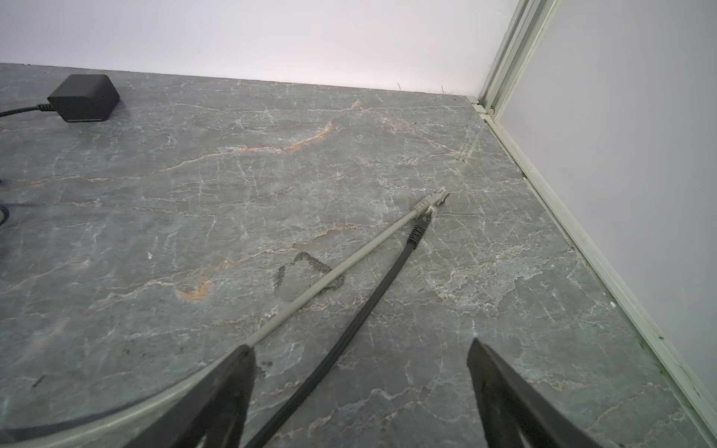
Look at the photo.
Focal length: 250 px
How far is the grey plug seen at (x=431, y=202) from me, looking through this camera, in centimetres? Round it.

Roughly 23 cm from the viewpoint.

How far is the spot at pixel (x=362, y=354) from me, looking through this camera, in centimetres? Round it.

Roughly 15 cm from the viewpoint.

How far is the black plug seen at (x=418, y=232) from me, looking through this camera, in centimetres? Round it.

Roughly 21 cm from the viewpoint.

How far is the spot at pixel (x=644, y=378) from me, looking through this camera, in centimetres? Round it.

Roughly 16 cm from the viewpoint.

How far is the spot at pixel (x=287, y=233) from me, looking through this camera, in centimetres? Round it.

Roughly 20 cm from the viewpoint.

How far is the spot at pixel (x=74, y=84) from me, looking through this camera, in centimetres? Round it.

Roughly 26 cm from the viewpoint.

